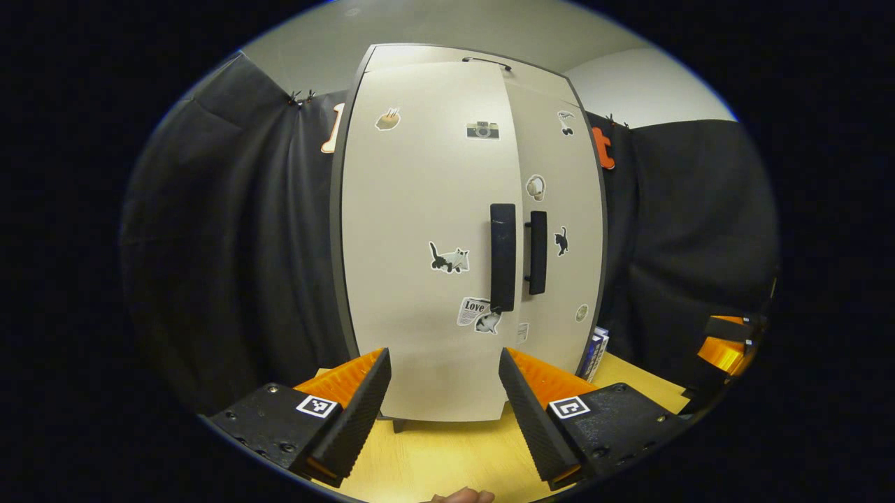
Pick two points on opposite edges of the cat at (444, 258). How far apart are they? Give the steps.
True size ≈ 4.5 cm
Opposite edges: (431, 255), (469, 264)
Size in pixels = √((469 - 431)² + (264 - 255)²) = 39 px
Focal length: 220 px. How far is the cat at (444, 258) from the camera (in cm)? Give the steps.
Depth = focal length × true size / size in pixels = 220 × 4.5 / 39 = 25.4 cm
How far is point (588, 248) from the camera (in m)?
0.359
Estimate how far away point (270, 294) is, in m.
0.542
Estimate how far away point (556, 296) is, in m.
0.355
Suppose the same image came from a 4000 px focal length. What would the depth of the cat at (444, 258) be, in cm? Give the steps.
Depth = focal length × true size / size in pixels = 4000 × 4.5 / 39 = 461.5 cm
